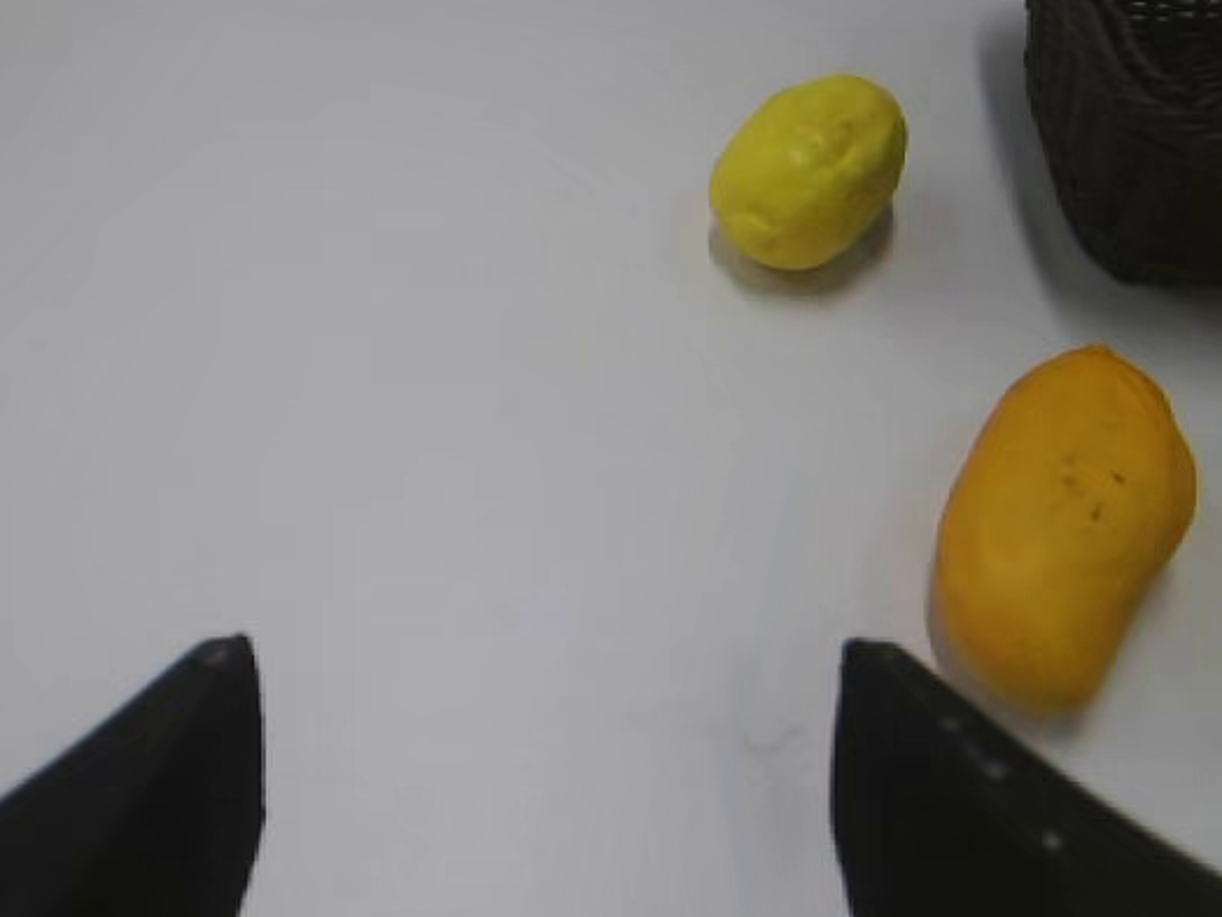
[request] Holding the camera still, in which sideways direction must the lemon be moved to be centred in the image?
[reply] Left.
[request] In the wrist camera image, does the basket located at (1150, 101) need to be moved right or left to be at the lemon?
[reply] Left.
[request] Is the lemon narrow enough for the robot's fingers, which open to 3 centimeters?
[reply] No.
